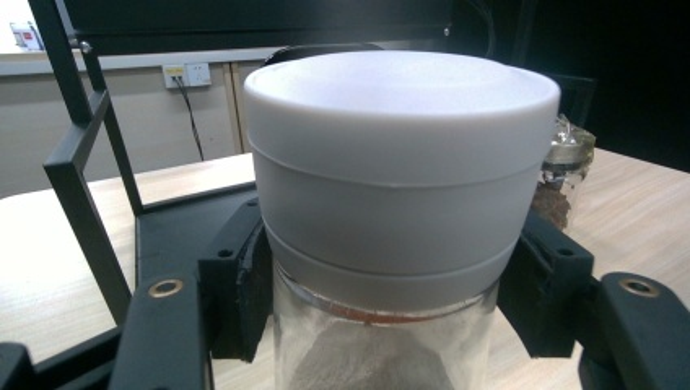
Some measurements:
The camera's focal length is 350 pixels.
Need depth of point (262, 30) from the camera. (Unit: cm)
About 36.0 cm.

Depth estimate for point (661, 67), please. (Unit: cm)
108.5 cm, roughly.

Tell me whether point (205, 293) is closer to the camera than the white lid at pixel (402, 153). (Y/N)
N

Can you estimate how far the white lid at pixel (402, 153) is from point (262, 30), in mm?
Roughly 363 mm.

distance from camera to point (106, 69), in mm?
1409 mm or so.

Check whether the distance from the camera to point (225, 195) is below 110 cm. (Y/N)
Y

